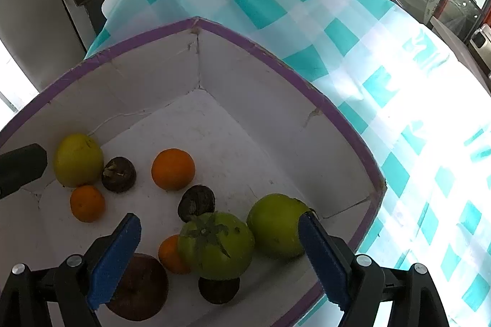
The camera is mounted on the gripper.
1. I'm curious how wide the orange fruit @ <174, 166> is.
Roughly 4.5 centimeters
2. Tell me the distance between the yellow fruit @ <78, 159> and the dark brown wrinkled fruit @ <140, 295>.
Roughly 14.7 centimeters
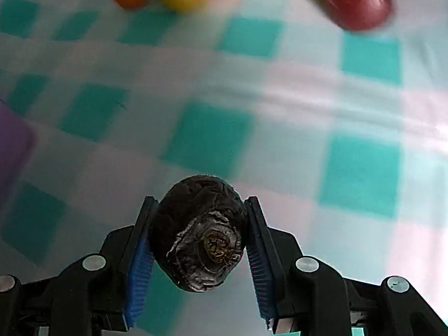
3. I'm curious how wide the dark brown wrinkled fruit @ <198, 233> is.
Roughly 3.5 centimeters
